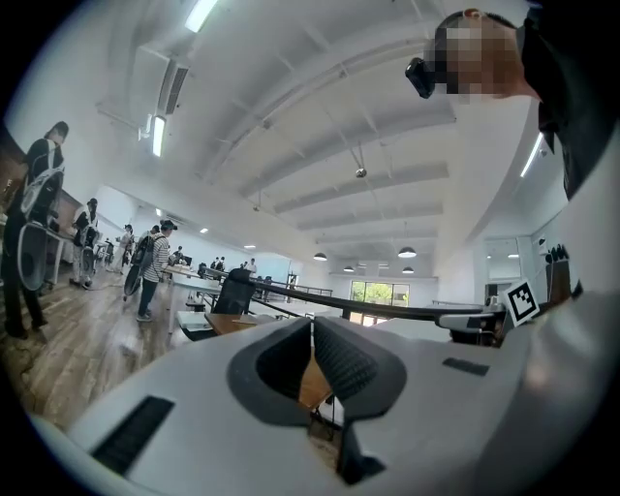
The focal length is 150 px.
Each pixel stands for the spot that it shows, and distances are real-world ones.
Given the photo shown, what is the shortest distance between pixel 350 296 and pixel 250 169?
5.584 m

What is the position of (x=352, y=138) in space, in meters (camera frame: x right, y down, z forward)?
(0.763, -1.989, 2.283)

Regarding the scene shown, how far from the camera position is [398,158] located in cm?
256.4

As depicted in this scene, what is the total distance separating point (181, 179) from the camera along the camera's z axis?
3.041 meters

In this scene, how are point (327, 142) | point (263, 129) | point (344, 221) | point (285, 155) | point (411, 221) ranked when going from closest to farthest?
point (263, 129), point (327, 142), point (285, 155), point (411, 221), point (344, 221)

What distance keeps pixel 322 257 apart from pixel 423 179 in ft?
13.588

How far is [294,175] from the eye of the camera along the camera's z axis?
3.587 meters

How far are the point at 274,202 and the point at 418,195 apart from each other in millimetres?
4651

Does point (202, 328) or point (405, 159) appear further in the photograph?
point (405, 159)

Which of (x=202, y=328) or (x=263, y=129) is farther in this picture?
(x=263, y=129)

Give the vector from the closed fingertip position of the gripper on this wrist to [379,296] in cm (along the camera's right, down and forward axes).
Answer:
(269.2, 197.8, 516.0)

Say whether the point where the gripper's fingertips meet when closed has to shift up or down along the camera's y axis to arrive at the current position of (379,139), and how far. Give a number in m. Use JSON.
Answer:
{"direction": "up", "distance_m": 1.826}

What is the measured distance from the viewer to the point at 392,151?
243.6 cm

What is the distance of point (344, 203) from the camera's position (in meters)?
4.528

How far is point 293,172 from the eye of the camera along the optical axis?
3191 mm

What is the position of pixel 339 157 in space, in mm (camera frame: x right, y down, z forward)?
(623, -1914, 2850)

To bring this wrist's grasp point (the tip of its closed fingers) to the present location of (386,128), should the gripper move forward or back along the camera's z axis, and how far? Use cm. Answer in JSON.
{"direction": "forward", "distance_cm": 178.7}

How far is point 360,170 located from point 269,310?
5.105 metres

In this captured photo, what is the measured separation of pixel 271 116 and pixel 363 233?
4.929 m

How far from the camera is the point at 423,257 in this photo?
5.334 meters

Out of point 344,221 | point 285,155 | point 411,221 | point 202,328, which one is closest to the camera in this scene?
point 202,328

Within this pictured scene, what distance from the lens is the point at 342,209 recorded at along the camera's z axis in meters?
4.885

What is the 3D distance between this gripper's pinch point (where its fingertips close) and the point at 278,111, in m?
2.774

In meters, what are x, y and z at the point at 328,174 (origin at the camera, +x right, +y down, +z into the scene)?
(0.458, -1.792, 3.461)

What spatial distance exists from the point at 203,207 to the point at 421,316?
16.634 ft

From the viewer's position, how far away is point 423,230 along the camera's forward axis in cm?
450.2

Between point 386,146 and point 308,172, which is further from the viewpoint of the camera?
point 308,172
